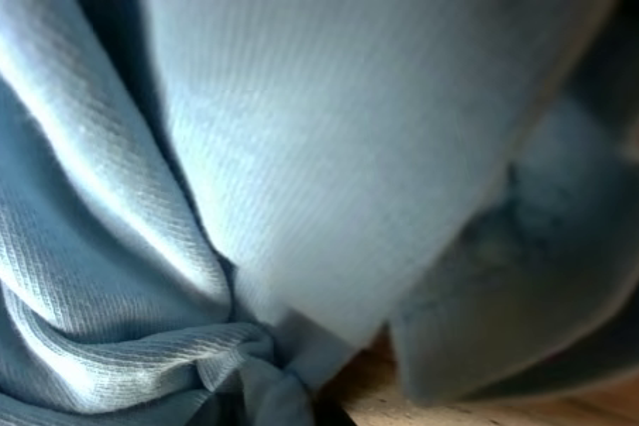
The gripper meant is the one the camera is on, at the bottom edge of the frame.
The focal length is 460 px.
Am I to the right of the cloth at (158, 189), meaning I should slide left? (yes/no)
Yes
